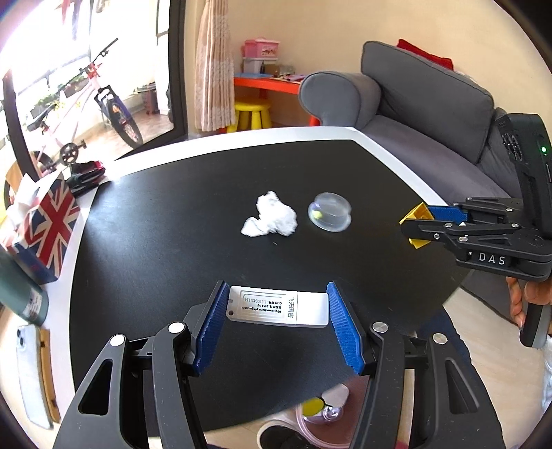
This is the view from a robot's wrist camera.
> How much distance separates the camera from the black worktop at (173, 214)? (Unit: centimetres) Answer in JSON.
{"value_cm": 28.2}
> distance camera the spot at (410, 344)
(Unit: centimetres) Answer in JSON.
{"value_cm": 6.7}
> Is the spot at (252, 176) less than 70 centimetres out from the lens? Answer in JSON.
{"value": true}
